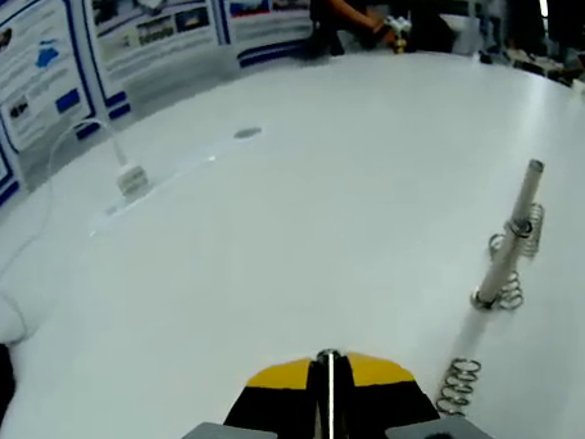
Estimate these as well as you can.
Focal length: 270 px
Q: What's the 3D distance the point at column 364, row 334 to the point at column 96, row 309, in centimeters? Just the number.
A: 19.6
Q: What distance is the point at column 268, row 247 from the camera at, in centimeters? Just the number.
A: 18.5
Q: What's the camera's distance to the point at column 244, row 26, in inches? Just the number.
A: 69.6
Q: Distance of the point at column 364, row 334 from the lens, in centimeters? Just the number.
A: 12.4
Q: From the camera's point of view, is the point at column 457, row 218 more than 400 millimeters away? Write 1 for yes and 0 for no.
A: 0
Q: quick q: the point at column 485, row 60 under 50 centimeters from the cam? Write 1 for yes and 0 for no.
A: 0
